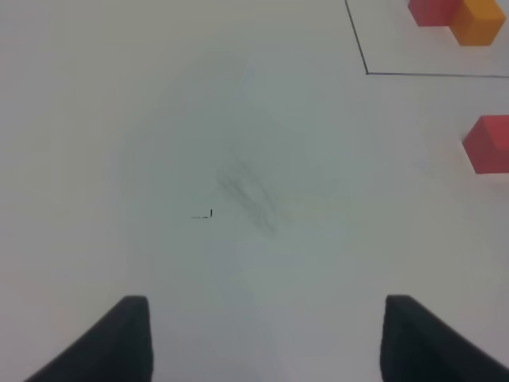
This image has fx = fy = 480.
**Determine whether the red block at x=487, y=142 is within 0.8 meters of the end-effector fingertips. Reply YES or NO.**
YES

